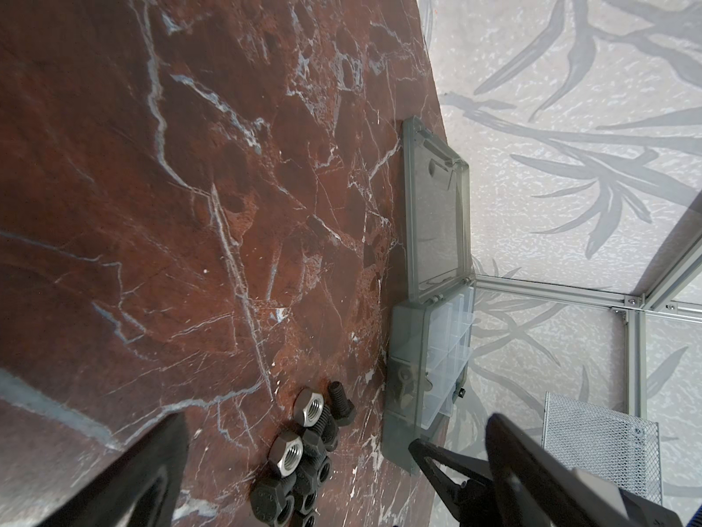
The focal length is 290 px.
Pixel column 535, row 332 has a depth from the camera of 83.9 cm.
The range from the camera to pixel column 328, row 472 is 26.2 cm.
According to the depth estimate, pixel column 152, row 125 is 12.5 cm from the camera.
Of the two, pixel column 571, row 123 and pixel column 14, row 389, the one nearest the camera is pixel column 14, row 389.
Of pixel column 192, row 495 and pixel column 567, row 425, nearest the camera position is pixel column 192, row 495.
